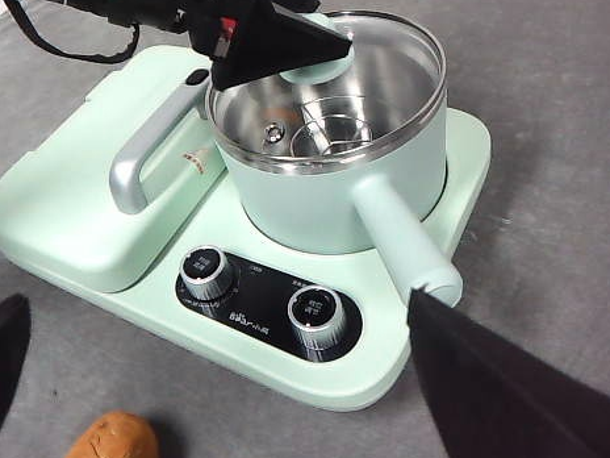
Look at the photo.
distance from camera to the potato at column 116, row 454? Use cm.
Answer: Seen from the camera, the potato at column 116, row 454 lies at a depth of 35.6 centimeters.
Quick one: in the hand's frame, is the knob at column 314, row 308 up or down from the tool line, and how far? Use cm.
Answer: The up/down offset of the knob at column 314, row 308 from the tool axis, in the gripper frame, is 13.6 centimeters down.
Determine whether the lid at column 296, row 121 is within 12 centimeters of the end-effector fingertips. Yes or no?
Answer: no
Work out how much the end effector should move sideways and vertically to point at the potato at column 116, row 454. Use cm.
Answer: To face the potato at column 116, row 454 head-on, the hand should translate 6.2 centimeters to the left and 21.6 centimeters down.
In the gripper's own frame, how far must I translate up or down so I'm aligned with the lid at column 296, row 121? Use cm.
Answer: The up/down offset of the lid at column 296, row 121 from the tool axis, in the end effector's frame, is 4.5 centimeters down.
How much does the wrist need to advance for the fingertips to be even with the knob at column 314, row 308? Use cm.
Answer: The forward offset of the knob at column 314, row 308 from the gripper's fingertips along the approach axis is 19.9 centimeters.
